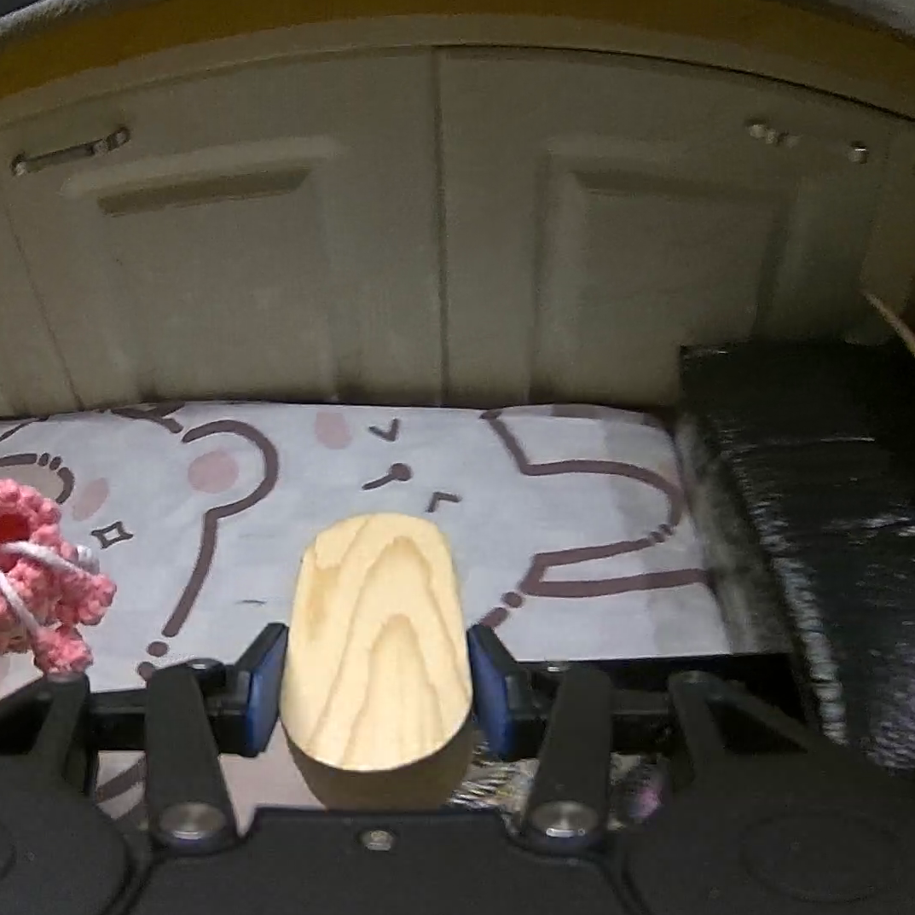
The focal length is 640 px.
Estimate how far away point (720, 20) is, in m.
0.269
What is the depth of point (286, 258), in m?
0.453
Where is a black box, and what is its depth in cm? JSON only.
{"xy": [883, 537], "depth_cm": 29.1}
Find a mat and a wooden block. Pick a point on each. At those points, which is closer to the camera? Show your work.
Mat: pixel (584, 505), depth ≈ 44.3 cm
Wooden block: pixel (377, 641), depth ≈ 12.8 cm
Comparison: 12.8 < 44.3
Closer to the camera: wooden block
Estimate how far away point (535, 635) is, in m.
0.370
